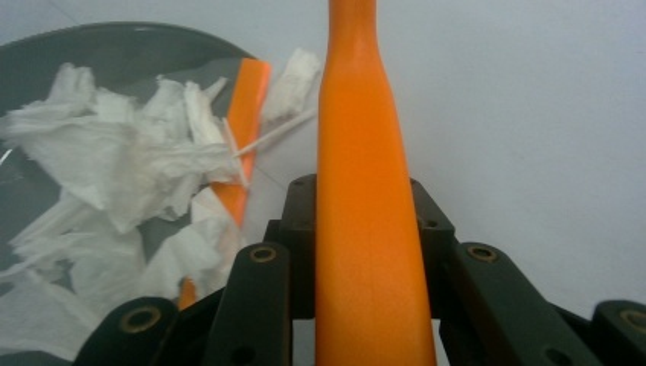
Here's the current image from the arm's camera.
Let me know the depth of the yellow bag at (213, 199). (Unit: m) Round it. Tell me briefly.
I'd need a view that shows the yellow bag, and this one doesn't.

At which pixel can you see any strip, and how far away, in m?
(246, 121), 0.18 metres

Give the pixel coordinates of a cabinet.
This photo doesn't show any cabinet.

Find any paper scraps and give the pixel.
(115, 166)

